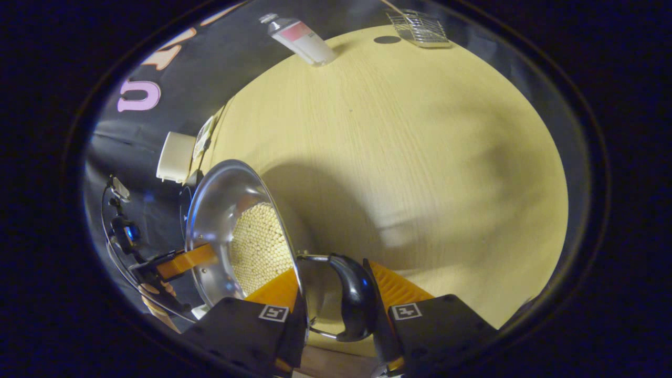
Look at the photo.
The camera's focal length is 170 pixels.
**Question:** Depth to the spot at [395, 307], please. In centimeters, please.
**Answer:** 6.0 cm.

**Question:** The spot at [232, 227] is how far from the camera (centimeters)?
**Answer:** 24.1 cm.

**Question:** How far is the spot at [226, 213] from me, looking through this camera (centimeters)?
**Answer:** 23.3 cm.

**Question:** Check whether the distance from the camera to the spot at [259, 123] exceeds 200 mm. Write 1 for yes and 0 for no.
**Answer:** 1

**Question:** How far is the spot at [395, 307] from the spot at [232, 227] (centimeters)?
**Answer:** 27.4 cm.

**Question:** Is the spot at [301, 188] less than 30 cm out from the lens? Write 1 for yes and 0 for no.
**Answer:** 1

